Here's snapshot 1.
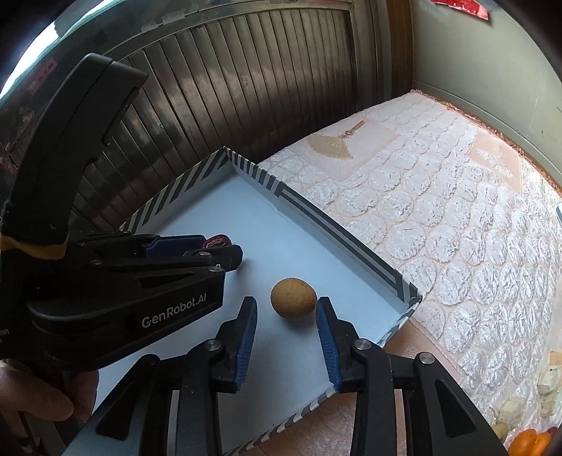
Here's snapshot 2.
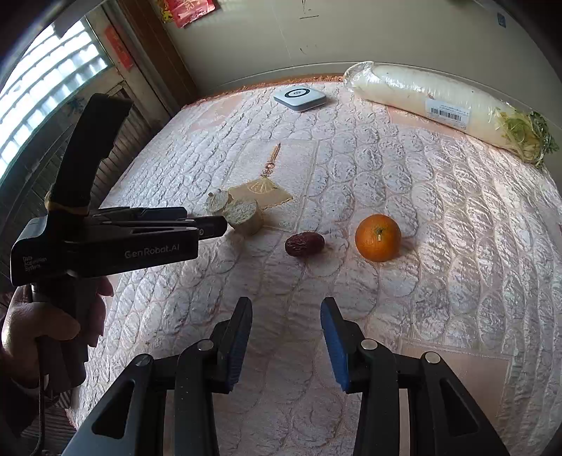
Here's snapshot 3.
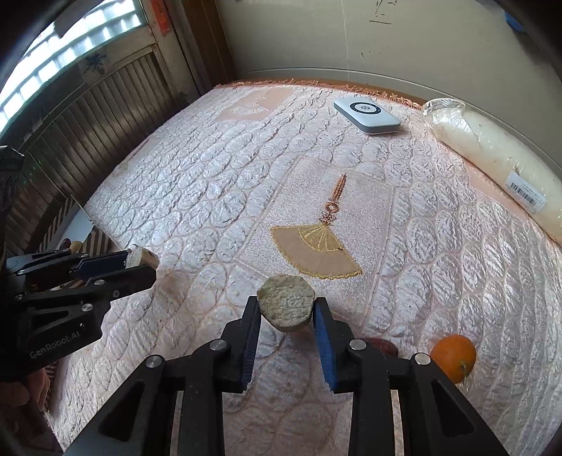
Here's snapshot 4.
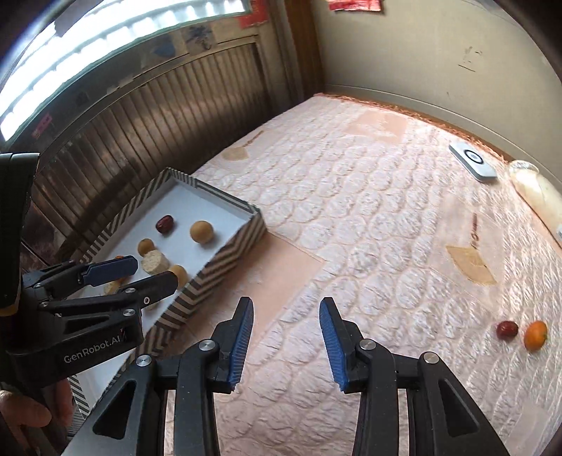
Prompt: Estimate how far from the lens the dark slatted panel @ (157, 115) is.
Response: 0.324 m

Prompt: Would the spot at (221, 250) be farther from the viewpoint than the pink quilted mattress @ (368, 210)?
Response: no

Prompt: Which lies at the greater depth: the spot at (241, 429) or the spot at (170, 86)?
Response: the spot at (170, 86)

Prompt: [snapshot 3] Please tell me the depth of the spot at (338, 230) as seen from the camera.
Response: 0.165 m

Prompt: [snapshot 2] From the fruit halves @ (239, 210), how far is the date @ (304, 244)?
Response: 0.068 m

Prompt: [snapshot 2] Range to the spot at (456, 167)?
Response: 0.162 m

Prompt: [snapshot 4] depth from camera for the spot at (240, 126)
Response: 0.506 m

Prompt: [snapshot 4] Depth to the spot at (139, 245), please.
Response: 0.237 m

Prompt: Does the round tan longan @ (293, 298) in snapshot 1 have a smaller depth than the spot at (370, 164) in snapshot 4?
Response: yes

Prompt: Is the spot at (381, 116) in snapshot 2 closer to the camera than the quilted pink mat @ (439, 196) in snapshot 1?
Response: no

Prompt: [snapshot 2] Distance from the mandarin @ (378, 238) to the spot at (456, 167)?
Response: 0.151 m

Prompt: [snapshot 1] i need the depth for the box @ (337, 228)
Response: 0.133 m

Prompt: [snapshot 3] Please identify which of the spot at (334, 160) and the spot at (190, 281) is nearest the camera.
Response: the spot at (190, 281)

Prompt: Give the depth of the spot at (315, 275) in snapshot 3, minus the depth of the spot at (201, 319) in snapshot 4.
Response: -0.042 m

